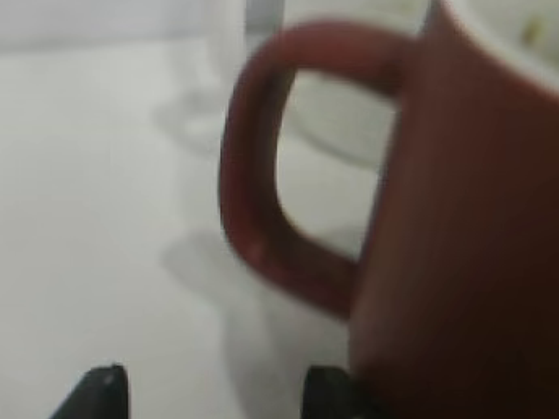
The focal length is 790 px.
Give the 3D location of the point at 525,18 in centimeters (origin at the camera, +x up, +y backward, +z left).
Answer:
(2.6, -11.2, -3.3)

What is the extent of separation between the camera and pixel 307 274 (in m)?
0.14

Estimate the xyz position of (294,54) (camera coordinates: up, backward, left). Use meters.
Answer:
(0.023, -0.119, -0.002)

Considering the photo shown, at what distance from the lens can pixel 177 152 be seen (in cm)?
21.2

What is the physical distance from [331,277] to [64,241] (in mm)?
73

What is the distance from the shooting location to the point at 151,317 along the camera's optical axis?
16.1cm

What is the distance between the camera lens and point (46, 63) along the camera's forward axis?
255 mm

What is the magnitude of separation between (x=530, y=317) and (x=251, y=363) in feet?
0.26

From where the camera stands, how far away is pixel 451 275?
8.9 cm

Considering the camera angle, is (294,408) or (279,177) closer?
(294,408)

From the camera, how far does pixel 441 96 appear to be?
0.293ft

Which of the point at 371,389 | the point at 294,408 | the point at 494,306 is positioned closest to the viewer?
the point at 494,306

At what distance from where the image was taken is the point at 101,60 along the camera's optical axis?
0.26 m

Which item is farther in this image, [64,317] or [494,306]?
[64,317]

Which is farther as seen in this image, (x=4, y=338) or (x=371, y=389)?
(x=4, y=338)

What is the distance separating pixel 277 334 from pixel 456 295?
0.07 m

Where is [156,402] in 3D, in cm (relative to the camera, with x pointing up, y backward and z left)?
(-3.5, -14.3, 2.2)

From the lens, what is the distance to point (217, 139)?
0.22 metres

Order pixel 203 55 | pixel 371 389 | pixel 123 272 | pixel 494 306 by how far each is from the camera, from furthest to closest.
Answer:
pixel 203 55 → pixel 123 272 → pixel 371 389 → pixel 494 306

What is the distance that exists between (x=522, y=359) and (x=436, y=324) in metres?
0.01

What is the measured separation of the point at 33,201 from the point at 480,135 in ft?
0.45

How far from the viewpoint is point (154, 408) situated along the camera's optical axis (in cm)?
14.2
